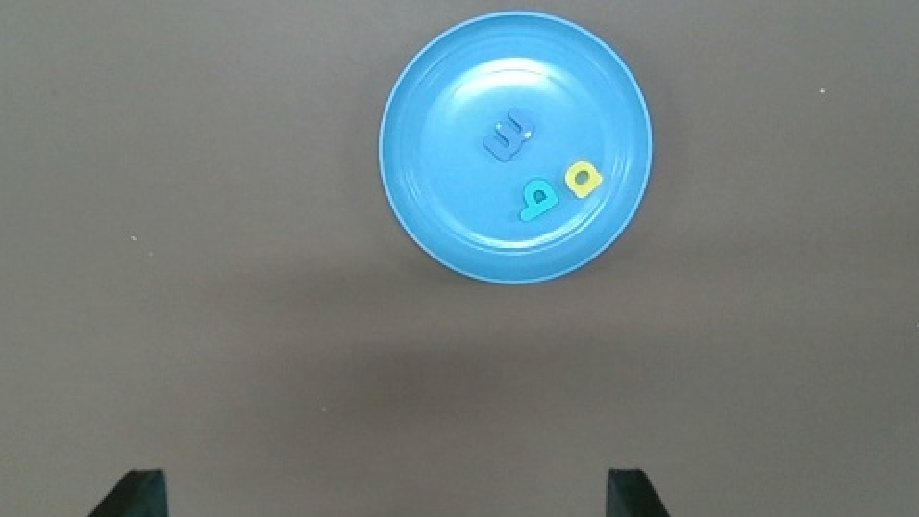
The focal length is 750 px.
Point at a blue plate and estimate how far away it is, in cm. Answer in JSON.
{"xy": [514, 129], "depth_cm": 55.3}
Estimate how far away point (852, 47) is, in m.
0.549
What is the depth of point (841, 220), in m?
0.567
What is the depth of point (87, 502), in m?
0.615
